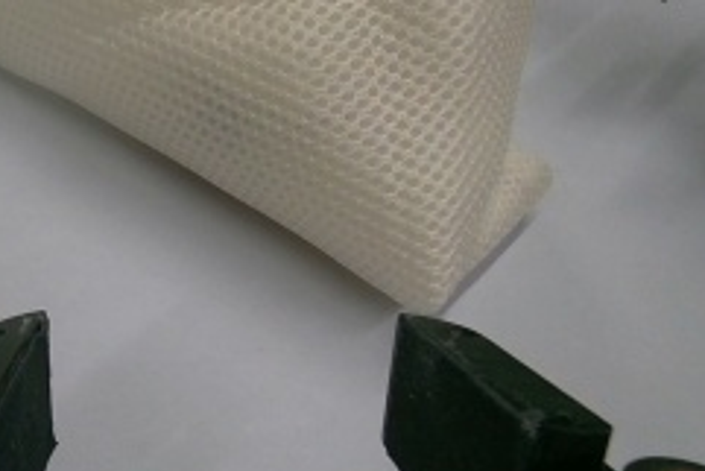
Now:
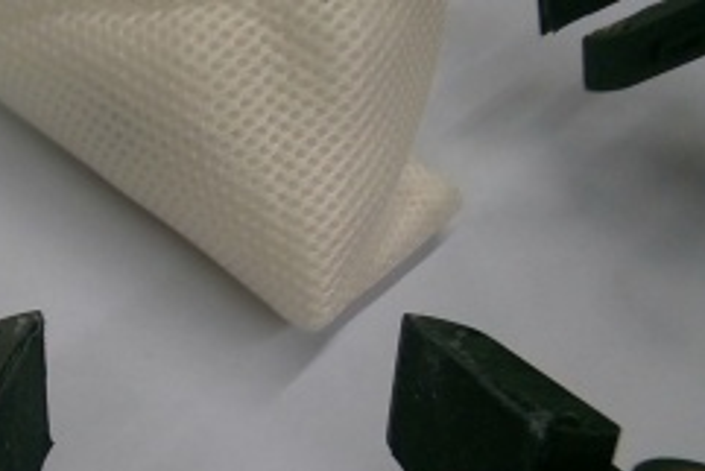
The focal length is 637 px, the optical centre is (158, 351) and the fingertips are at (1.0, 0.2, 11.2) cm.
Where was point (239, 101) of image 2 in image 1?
[352, 83]
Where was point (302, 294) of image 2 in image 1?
[423, 273]
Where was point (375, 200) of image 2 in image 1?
[488, 174]
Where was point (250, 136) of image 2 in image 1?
[364, 117]
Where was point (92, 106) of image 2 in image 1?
[196, 102]
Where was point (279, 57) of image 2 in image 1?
[389, 36]
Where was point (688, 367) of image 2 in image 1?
out of view
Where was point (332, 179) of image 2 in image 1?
[447, 156]
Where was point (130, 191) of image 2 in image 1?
[232, 184]
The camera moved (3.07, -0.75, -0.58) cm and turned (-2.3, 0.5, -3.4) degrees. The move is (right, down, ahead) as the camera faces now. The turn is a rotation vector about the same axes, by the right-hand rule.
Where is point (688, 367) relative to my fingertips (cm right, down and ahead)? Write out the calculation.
In image 1: out of view, so can't triangulate
Depth by eye ≈ 24.1 cm
Right of the camera ≈ 20.3 cm
Down from the camera ≈ 0.6 cm
Offset = (right, down, depth) − fingertips = (20.3, 0.6, 24.1) − (1.0, 0.2, 11.2) = (19.3, 0.4, 12.9) cm
Between the fingers? no
